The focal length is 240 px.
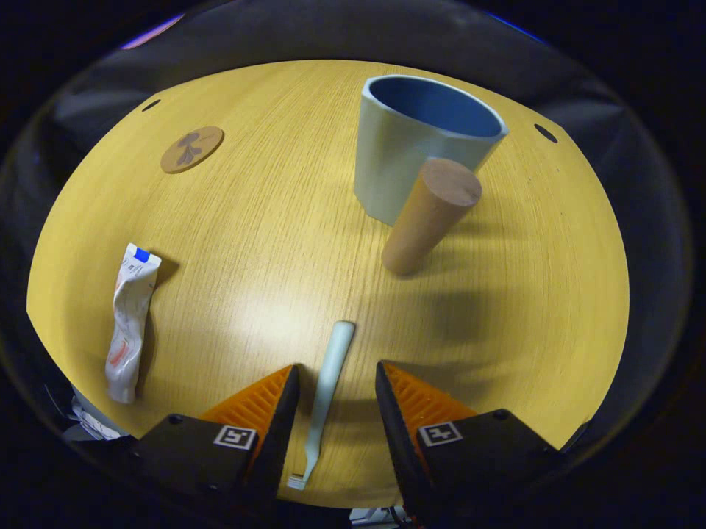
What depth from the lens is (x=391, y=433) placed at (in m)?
0.08

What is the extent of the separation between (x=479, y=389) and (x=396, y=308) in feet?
0.33

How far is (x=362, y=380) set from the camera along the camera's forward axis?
13.6 centimetres

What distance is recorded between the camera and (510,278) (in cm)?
16.4

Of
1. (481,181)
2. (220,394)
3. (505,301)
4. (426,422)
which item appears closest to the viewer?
(426,422)

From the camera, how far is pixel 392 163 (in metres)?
0.11

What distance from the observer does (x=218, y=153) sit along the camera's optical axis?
18.9cm

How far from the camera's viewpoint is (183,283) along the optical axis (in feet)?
0.48

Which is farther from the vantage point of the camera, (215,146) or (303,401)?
(215,146)

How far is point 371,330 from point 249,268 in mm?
95

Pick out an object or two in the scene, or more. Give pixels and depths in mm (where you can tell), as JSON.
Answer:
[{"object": "crumpled white toothpaste tube", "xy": [129, 323]}, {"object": "pale green toothbrush", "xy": [330, 367], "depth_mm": 132}, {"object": "wooden peg handle", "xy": [432, 213], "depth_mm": 77}, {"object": "wooden desktop", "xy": [278, 243], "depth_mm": 162}, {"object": "grey-blue cup", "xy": [413, 146], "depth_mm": 92}, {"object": "round brown coaster", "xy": [193, 149], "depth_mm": 187}]

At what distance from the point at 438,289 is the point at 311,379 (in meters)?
0.11

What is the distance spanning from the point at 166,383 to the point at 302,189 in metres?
0.21

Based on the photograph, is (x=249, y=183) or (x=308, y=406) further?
(x=249, y=183)

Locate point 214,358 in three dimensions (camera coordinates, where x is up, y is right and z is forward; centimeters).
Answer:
(-7.4, -9.5, 13.2)

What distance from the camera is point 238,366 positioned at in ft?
0.43

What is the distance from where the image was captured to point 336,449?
11.7 cm

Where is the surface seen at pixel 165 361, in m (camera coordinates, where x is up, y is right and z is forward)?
(-0.085, -0.143, 0.125)
